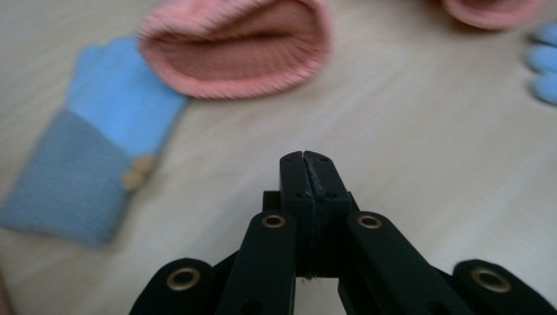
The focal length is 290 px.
Q1. how far away is the pink cuff at (235, 49) from the camera in this shot
A1. Roughly 0.148 metres

Q2. Is pixel (419, 151) nearer the camera than pixel (24, 40), or is it the reverse?
A2. Pixel (419, 151)

Q3. Report the point-to-point distance between pixel (32, 238) and the pink cuff at (235, 49).
A3. Roughly 0.139 metres

Q4. Calculate the distance from pixel (24, 40) to pixel (438, 91).
A4. Roughly 0.282 metres

